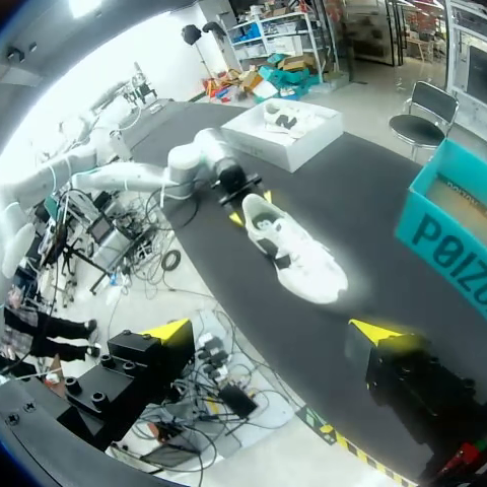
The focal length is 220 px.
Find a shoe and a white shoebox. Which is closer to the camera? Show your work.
Shoe: pixel (307, 269), depth ~ 39.3 cm
White shoebox: pixel (287, 152), depth ~ 57.9 cm
Depths: 39.3 < 57.9
Closer to the camera: shoe
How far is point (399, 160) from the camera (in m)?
0.57
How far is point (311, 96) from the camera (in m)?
2.57
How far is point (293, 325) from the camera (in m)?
0.42
